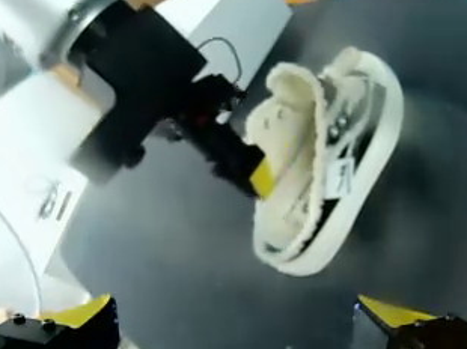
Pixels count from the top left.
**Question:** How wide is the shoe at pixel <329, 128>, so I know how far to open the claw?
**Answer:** 14 centimeters.

